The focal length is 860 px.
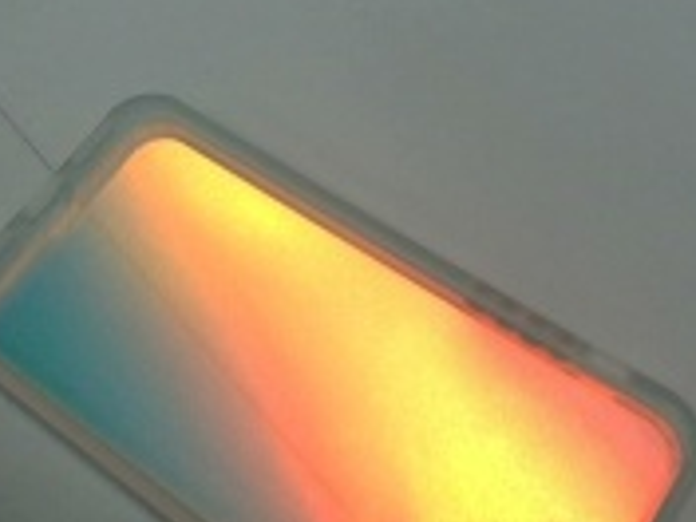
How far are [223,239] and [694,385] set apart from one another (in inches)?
4.13

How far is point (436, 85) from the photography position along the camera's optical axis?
8.32 inches

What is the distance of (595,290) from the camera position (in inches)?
7.36

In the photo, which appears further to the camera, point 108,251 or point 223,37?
point 223,37

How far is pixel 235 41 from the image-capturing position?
219mm

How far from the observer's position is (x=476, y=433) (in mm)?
174

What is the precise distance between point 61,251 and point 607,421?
125 millimetres

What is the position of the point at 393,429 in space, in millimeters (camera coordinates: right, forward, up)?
(9, 176, -34)

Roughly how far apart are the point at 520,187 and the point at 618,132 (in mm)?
28

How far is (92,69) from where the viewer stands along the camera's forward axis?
217 mm

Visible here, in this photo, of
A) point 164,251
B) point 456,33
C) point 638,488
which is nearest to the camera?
point 638,488

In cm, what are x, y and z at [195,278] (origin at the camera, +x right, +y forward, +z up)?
(-3.4, 19.2, -0.4)

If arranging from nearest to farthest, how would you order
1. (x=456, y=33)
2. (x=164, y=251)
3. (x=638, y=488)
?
1. (x=638, y=488)
2. (x=164, y=251)
3. (x=456, y=33)

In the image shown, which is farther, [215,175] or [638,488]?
[215,175]

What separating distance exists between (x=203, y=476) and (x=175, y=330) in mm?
33

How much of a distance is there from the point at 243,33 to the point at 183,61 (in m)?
0.017

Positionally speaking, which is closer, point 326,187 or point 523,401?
point 523,401

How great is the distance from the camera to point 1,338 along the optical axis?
187 mm

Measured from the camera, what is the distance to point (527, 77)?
0.211m

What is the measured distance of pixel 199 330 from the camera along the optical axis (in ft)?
0.611

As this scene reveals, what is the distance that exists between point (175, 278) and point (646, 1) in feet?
0.446

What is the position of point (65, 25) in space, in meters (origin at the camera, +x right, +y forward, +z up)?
(-0.075, 0.224, 0.062)

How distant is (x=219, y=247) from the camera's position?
0.195 m
